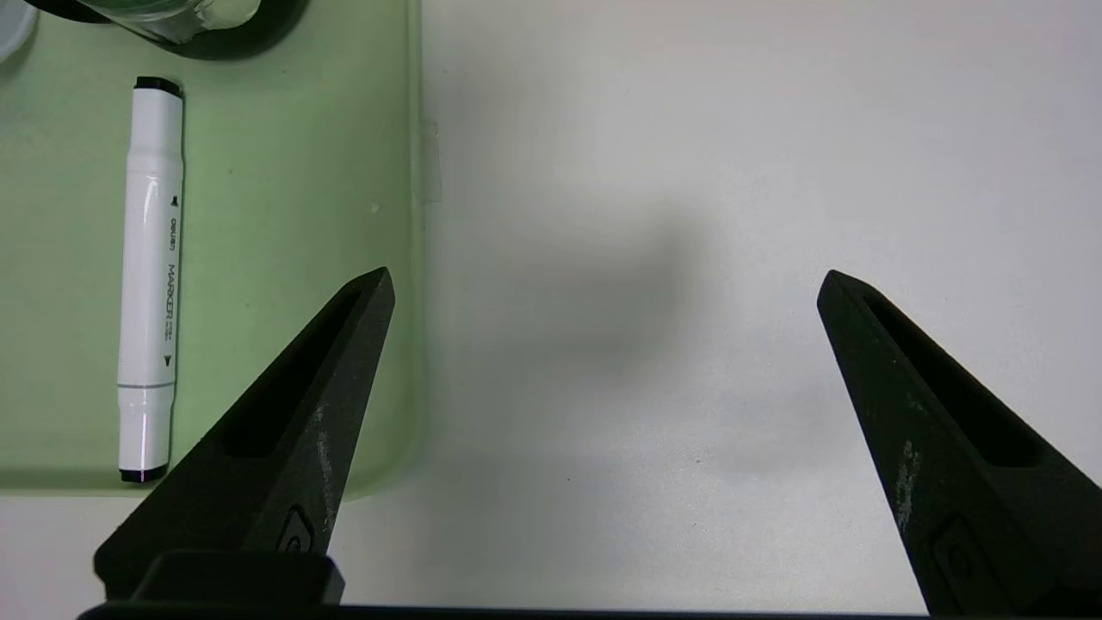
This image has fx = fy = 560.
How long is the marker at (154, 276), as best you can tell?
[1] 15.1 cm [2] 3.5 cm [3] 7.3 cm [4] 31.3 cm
[1] 15.1 cm

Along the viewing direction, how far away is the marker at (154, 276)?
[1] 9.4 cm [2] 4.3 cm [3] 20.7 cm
[3] 20.7 cm

